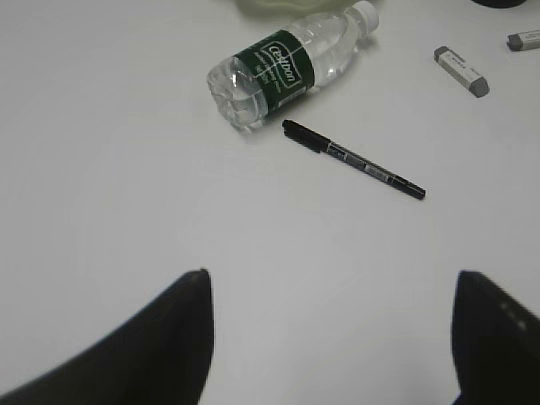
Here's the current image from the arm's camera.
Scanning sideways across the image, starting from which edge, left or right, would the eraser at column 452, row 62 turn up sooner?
right

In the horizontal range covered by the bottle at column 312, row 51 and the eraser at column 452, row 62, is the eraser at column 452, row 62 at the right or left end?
right

